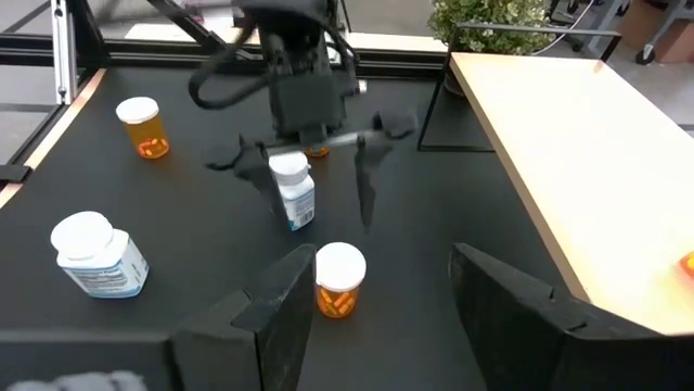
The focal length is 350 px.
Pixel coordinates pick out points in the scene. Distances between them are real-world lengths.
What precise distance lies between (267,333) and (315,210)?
362 millimetres

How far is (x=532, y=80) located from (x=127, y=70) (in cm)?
61.9

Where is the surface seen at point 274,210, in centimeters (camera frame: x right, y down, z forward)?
(-6.4, 1.2, 30.7)

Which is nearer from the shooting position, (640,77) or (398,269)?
(398,269)

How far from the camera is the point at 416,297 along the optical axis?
35.6 cm

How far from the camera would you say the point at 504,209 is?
448 mm

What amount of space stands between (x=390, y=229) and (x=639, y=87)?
2.917 meters

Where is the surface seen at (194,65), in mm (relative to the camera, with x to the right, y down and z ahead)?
(-266, -226, 603)

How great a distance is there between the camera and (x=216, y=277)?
35.3cm

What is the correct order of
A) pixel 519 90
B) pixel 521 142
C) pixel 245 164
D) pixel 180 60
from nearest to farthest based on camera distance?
pixel 245 164
pixel 521 142
pixel 519 90
pixel 180 60

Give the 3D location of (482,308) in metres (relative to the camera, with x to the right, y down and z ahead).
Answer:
(0.032, 0.027, 0.084)

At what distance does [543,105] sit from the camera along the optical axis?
34.4 cm

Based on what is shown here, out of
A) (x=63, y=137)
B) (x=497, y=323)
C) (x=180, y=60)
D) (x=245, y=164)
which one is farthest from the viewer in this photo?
(x=180, y=60)

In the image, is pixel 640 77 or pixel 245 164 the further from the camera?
pixel 640 77

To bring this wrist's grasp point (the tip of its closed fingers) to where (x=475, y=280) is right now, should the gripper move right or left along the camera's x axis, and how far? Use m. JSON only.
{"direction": "right", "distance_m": 0.021}

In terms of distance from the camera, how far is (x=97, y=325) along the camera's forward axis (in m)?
0.312

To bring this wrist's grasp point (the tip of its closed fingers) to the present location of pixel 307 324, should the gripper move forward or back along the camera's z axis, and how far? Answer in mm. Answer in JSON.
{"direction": "back", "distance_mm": 18}

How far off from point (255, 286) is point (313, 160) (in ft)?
1.356

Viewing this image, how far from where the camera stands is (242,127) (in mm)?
513

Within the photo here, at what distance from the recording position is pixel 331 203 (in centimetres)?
43.1

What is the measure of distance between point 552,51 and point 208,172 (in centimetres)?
300.9

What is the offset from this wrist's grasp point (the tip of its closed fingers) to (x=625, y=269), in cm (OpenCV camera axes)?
(16.4, 2.8, 11.0)

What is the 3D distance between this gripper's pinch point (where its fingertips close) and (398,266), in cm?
27.9

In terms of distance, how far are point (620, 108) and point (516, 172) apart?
17.8cm

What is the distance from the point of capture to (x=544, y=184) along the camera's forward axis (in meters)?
0.267

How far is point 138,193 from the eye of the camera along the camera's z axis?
0.417 metres

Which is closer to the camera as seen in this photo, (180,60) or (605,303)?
(605,303)
